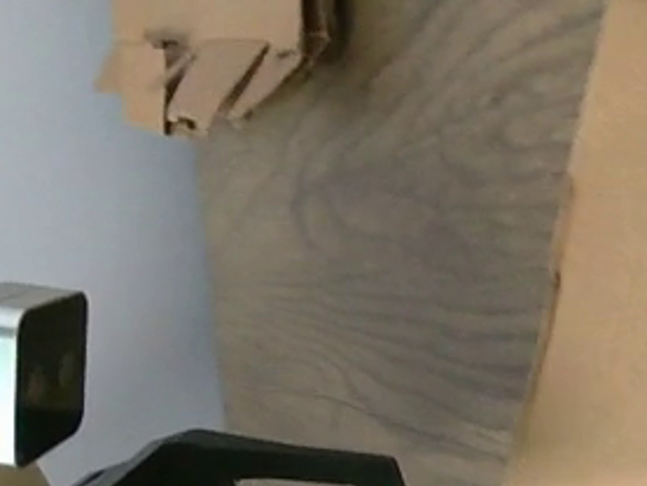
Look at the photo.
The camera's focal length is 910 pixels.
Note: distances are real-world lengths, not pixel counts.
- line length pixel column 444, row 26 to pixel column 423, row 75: 2.3 cm.
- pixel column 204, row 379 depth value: 73.0 cm.
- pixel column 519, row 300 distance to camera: 28.1 cm.
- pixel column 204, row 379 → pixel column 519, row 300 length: 48.3 cm.
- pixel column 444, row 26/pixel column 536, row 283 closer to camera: Pixel column 536, row 283.
